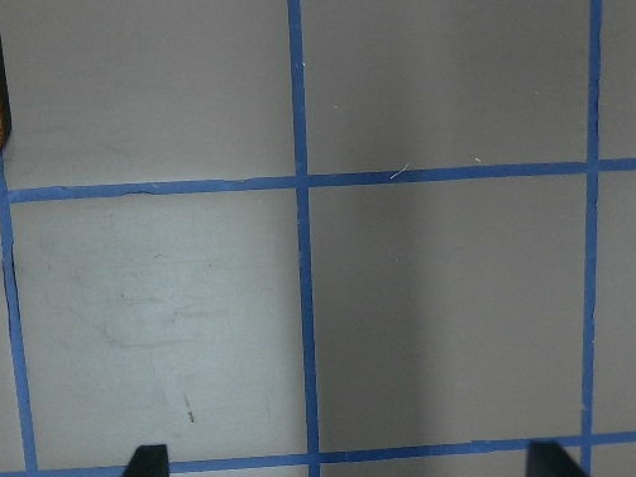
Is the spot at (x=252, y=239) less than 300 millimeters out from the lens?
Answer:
No
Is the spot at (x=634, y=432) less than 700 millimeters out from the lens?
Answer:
Yes
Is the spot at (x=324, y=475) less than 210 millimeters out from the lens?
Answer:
No
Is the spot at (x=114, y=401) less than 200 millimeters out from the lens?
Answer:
No
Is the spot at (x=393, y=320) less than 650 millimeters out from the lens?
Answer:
Yes
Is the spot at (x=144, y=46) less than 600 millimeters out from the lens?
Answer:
Yes
